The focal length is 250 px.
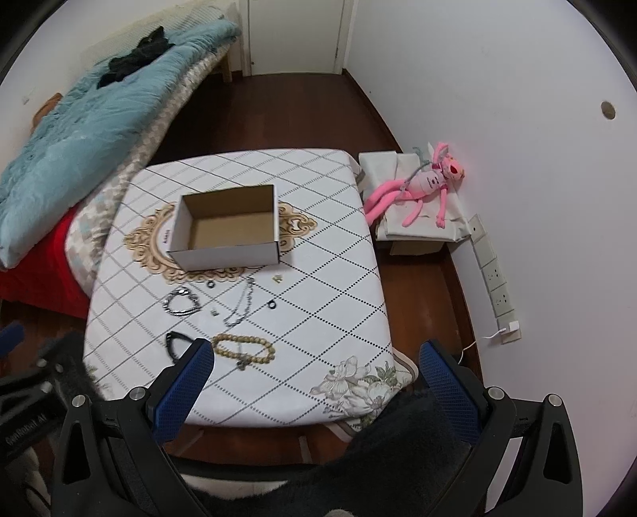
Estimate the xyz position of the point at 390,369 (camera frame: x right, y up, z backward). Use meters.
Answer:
(0.116, -0.156, -0.352)

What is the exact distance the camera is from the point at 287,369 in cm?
34.4

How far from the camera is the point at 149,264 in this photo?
15.49 inches

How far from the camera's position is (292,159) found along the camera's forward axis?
0.535 metres

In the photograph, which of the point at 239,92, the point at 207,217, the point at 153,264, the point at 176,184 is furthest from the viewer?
the point at 239,92

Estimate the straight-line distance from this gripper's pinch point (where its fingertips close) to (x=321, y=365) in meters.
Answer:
0.245

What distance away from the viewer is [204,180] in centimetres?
49.0

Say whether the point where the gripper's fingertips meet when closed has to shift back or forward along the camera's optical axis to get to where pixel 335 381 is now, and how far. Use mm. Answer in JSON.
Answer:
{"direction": "forward", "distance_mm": 211}

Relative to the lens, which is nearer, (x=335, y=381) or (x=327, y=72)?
(x=335, y=381)

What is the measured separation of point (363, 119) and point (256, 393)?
5.571ft

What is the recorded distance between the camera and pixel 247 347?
0.352m

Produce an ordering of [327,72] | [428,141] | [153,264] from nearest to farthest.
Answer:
[153,264]
[428,141]
[327,72]

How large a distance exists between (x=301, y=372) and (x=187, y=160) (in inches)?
21.91

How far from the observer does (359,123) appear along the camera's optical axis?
1.400 meters

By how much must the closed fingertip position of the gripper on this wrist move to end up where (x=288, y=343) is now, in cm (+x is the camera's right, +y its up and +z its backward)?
(-4.4, -7.4, -23.2)

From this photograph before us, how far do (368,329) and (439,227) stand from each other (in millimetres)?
605

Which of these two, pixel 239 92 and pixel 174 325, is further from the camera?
pixel 239 92

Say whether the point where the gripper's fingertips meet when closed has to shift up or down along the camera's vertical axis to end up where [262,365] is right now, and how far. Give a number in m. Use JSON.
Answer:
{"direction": "down", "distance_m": 0.105}

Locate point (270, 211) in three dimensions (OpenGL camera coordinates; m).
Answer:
(-0.089, 0.114, -0.459)

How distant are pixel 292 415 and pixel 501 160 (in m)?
0.840

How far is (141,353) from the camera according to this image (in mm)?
323

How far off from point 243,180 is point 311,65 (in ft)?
6.960

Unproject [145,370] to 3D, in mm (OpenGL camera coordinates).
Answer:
(-286, -167, -312)

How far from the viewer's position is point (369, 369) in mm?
352

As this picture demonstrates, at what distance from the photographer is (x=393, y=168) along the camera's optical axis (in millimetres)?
897

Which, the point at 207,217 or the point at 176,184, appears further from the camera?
the point at 176,184

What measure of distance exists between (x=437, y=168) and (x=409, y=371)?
0.725 metres
